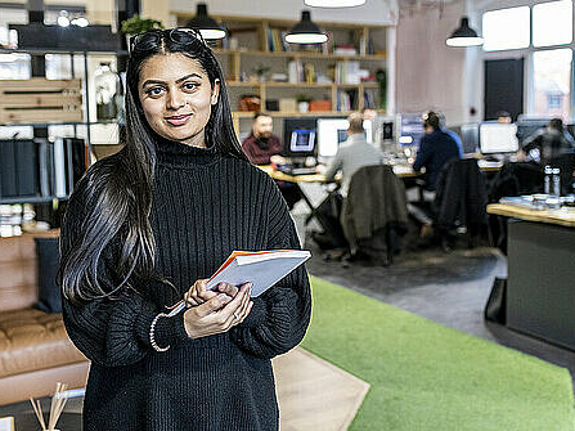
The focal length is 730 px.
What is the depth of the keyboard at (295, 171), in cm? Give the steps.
Edges: (277, 170), (318, 171)
Real size: about 41.0 cm
Size in the image = sqrt((318 - 277)^2 + (171 - 170)^2) = 41 px
Depth = focal length * real size / size in the image = 730 * 41.0 / 41 = 730.0 cm
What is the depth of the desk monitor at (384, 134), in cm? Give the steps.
Edges: (385, 115), (385, 148)
Real size: about 38.8 cm
Size in the image = 148 - 115 = 33 px
Depth = focal length * real size / size in the image = 730 * 38.8 / 33 = 858.3 cm
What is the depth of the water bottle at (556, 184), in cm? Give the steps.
Edges: (555, 168), (556, 196)
Real size: about 19.4 cm
Size in the image = sqrt((556 - 555)^2 + (196 - 168)^2) = 28 px
Depth = focal length * real size / size in the image = 730 * 19.4 / 28 = 505.8 cm
